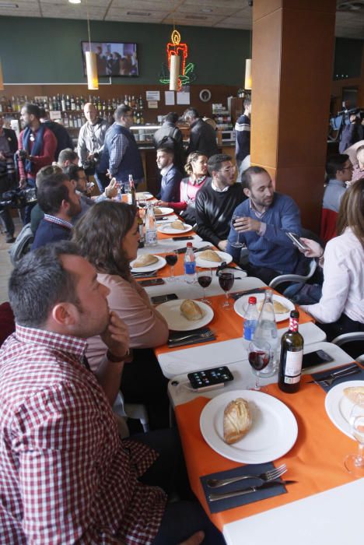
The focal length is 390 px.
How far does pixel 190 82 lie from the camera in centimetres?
898

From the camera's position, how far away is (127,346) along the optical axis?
1420 millimetres

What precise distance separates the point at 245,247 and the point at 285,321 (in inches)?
62.1

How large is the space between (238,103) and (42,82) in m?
4.28

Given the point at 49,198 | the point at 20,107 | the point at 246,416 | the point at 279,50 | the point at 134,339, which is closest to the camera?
the point at 246,416

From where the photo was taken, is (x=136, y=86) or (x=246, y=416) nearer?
(x=246, y=416)

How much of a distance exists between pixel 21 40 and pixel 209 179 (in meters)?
6.40

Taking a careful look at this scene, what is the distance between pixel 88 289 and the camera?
3.60 feet

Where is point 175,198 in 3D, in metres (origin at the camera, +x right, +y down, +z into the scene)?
(-0.08, -0.89, 4.69)

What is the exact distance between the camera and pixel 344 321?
1957 mm

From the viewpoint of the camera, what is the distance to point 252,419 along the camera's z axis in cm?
120

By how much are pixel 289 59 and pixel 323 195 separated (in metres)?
1.32

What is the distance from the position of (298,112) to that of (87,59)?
328 centimetres

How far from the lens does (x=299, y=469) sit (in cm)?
104

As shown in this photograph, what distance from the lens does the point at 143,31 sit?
839cm

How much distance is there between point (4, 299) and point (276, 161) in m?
3.02

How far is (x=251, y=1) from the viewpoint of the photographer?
16.2 feet

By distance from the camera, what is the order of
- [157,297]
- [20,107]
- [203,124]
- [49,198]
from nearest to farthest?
[157,297], [49,198], [203,124], [20,107]

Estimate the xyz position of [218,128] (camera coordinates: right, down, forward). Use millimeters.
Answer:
(821, -3207, 8656)

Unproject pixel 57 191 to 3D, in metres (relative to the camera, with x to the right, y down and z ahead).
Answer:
(-0.85, -0.56, 2.68)

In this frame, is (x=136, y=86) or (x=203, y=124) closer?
(x=203, y=124)

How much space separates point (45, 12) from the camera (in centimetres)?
736
